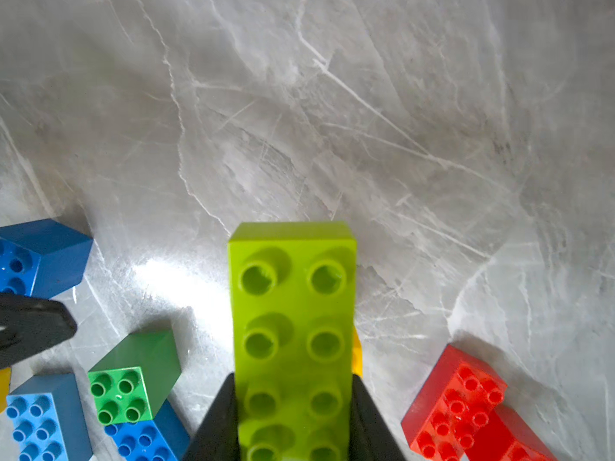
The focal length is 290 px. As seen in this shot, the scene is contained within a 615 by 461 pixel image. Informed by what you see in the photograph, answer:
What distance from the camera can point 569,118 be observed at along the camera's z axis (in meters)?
0.175

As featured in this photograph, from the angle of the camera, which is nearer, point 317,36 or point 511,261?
point 317,36

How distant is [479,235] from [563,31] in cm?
11.3

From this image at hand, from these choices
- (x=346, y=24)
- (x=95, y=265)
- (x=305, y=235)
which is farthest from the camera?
(x=95, y=265)

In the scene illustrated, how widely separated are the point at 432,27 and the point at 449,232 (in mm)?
111

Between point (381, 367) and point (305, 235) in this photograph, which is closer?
point (305, 235)

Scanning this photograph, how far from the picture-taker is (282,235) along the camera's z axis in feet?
0.244

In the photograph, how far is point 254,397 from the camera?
0.258ft

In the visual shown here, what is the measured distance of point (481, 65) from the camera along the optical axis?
17.0 cm

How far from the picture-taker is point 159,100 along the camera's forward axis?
0.170m

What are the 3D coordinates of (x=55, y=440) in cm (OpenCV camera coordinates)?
(-16.8, 13.0, 18.9)

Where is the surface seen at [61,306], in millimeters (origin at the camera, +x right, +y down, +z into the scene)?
(-81, 23, 93)

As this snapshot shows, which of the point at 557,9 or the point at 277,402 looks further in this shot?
the point at 557,9

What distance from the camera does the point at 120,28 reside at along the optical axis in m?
0.163

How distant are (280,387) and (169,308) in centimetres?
14.4

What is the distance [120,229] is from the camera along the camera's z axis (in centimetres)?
18.4

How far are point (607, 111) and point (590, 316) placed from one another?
0.383 feet

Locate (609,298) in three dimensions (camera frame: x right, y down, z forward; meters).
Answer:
(0.189, 0.040, 0.195)

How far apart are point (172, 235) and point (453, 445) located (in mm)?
217

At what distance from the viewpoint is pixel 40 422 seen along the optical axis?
18.7cm

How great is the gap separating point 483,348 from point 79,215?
0.900ft

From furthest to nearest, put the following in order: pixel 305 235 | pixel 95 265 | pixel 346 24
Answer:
pixel 95 265
pixel 346 24
pixel 305 235

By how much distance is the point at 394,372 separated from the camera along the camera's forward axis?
0.203m
